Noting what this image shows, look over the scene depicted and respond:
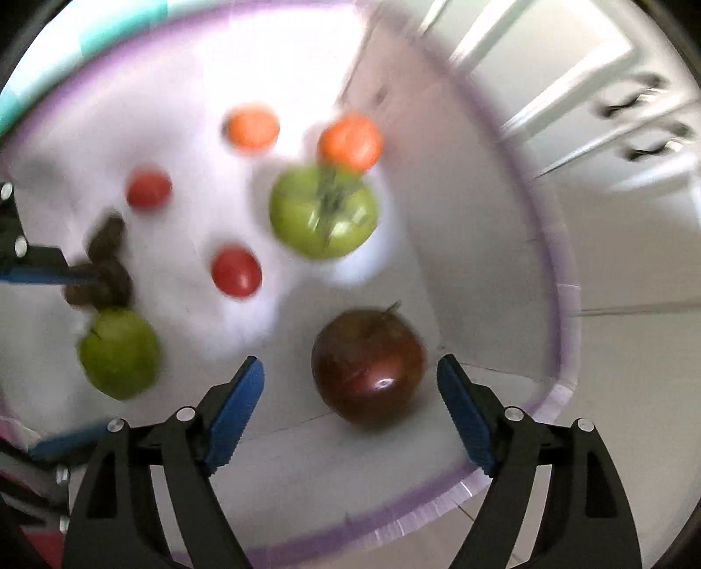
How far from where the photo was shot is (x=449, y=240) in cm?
16.8

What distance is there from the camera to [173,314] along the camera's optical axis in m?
0.17

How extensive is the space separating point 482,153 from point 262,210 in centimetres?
15.5

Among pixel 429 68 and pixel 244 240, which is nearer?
pixel 429 68

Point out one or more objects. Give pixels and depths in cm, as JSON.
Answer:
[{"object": "large green tomato", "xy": [323, 213], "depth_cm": 14.7}, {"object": "dark apple", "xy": [368, 365], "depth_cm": 14.6}]

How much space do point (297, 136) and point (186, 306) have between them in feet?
0.54

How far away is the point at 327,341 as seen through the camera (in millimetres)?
168

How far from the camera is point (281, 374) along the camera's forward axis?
186 mm

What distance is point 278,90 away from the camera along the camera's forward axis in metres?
0.16

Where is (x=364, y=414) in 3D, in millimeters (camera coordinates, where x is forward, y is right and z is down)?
(148, 7, 74)

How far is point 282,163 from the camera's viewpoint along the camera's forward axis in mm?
195

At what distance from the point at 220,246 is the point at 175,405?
0.433ft

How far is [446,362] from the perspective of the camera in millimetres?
104

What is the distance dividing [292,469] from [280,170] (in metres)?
0.21

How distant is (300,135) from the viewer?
0.653 feet

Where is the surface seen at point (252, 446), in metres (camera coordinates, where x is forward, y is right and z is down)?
(0.162, -0.072, 0.113)

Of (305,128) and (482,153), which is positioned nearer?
(482,153)
